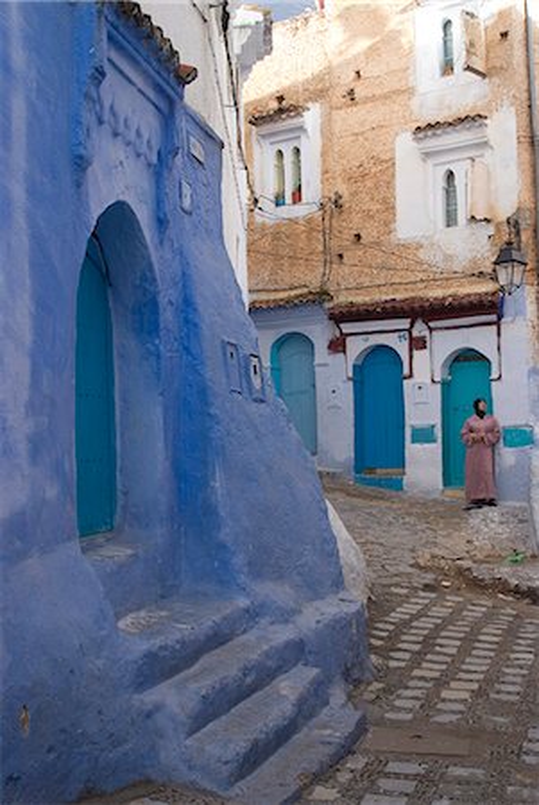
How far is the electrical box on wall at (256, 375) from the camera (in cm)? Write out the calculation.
Endpoints: (254, 354), (258, 401)
Real size ≈ 30.7 cm
Apparent size = √((258 − 254)² + (401 − 354)²) = 47 px
Focal length ≈ 970 px
Depth = focal length × real size ÷ apparent size = 970 × 30.7 ÷ 47 = 633.6 cm
